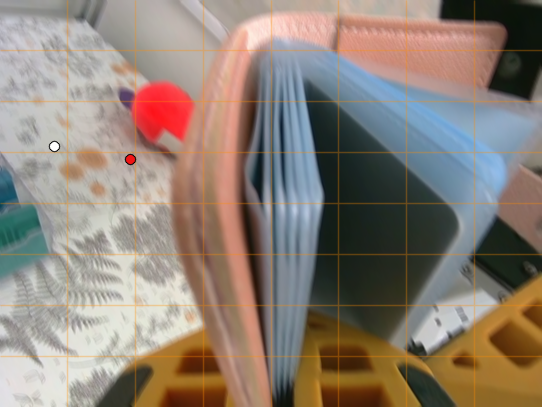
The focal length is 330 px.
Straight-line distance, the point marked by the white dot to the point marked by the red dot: 10.3 centimetres.
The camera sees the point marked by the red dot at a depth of 51.2 centimetres.
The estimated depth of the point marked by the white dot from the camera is 43.8 centimetres.
